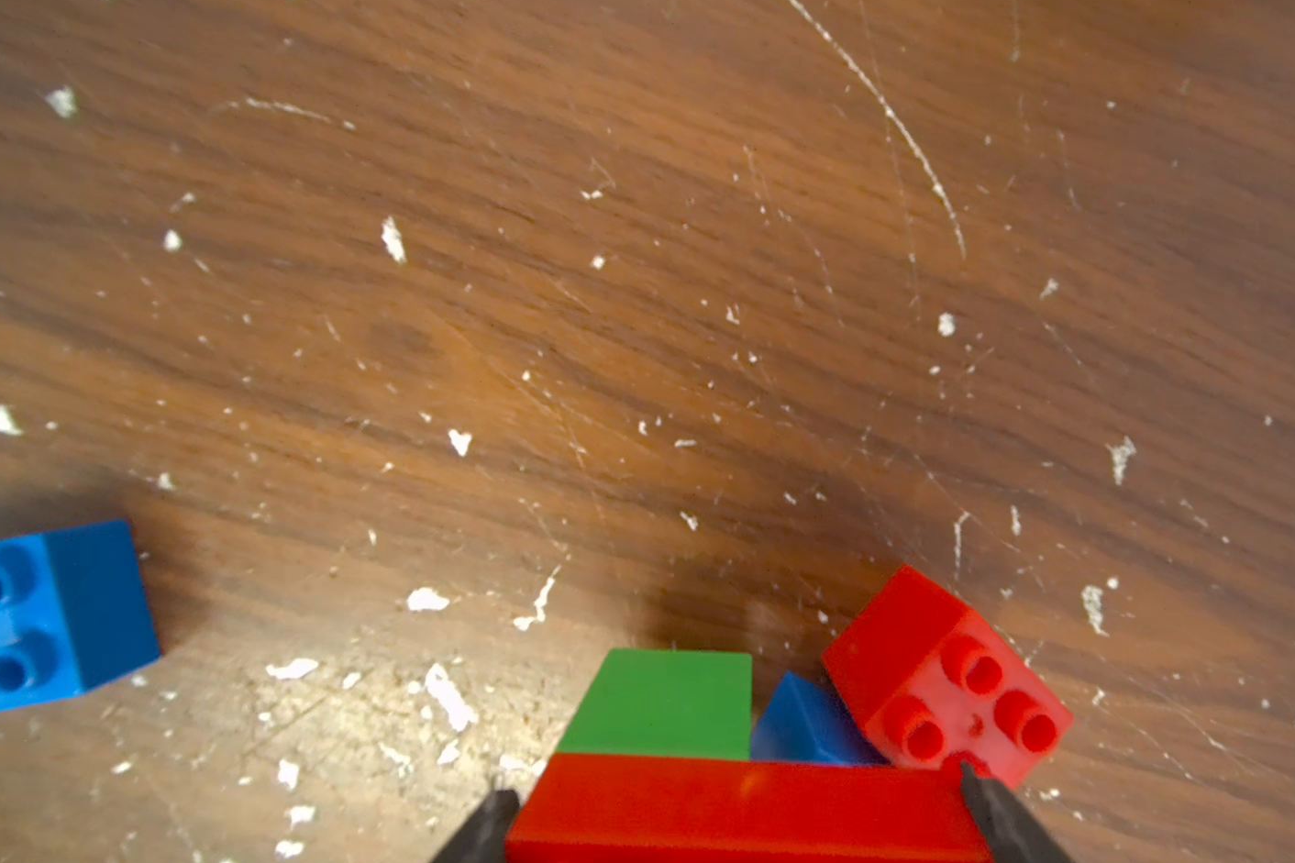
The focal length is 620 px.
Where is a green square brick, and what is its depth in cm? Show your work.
Position in the image: (669, 702)
Opposite edges: (583, 700), (749, 707)
Span in the image = √((749 - 583)² + (707 - 700)²) = 166 px
True span ≈ 3.1 cm
Distance = focal length · true span / span in the image = 620 · 3.1 / 166 = 11.6 cm
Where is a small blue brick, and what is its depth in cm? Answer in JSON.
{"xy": [809, 732], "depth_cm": 12.7}
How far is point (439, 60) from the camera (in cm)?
13.8
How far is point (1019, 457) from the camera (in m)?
0.157
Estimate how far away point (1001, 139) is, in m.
0.151
